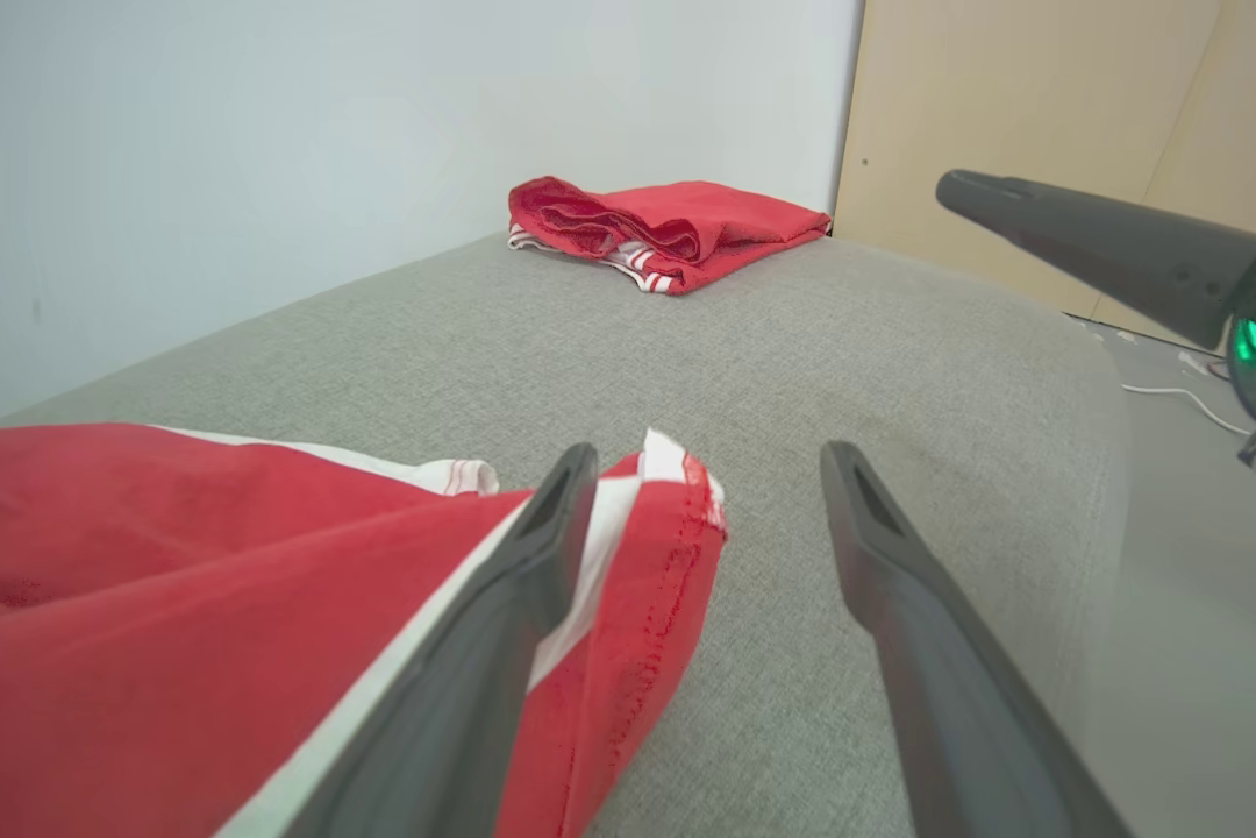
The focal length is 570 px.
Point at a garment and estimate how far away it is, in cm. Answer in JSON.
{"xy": [678, 234], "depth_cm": 36.3}
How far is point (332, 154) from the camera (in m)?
0.484
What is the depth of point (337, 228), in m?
0.509
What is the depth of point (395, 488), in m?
0.200
